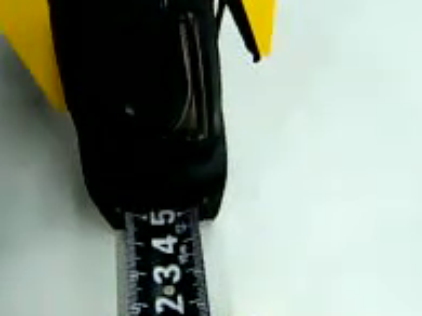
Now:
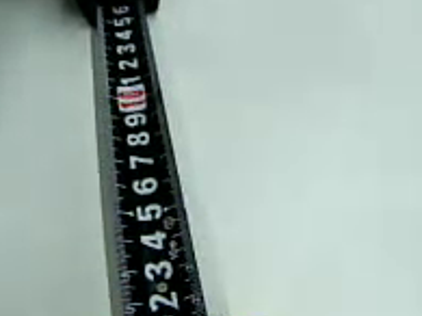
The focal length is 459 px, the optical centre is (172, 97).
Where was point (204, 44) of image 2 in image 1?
[279, 277]
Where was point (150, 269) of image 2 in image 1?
moved
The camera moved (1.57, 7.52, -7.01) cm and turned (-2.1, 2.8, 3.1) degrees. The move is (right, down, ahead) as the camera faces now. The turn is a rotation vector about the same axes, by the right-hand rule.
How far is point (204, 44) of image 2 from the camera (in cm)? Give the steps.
In image 1: (279, 277)
Lens distortion: too large to triangulate
Depth by eye ≈ 21.0 cm
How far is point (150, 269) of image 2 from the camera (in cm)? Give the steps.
In image 1: it moved, so can't triangulate
Depth by eye ≈ 12.8 cm
